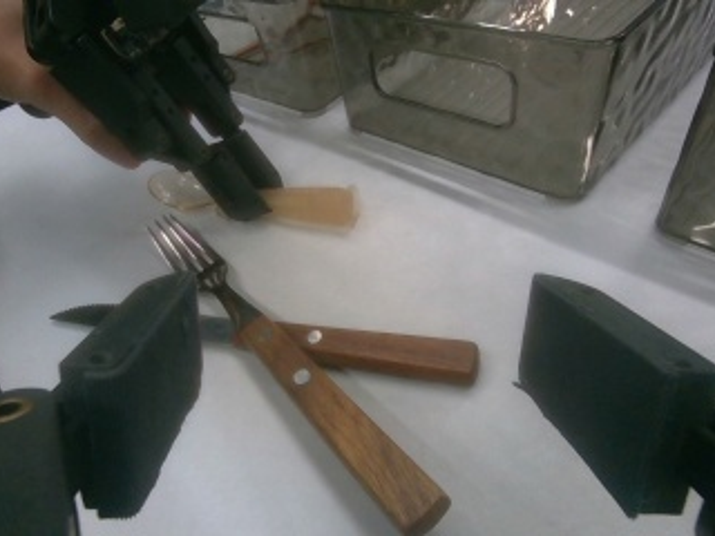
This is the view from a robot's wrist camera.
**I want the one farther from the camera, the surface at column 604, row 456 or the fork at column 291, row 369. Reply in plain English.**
Probably the fork at column 291, row 369.

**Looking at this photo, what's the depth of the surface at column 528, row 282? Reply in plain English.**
20.9 centimetres from the camera.

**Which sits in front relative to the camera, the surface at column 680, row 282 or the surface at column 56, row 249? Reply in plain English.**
That's the surface at column 680, row 282.

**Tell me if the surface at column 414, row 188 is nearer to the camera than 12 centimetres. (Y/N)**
N

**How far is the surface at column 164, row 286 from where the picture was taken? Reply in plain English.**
8.7 centimetres from the camera.

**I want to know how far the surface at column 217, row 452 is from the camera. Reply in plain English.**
The surface at column 217, row 452 sits about 17.6 centimetres away.

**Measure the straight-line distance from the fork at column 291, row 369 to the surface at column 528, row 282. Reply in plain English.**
They're about 10.6 centimetres apart.

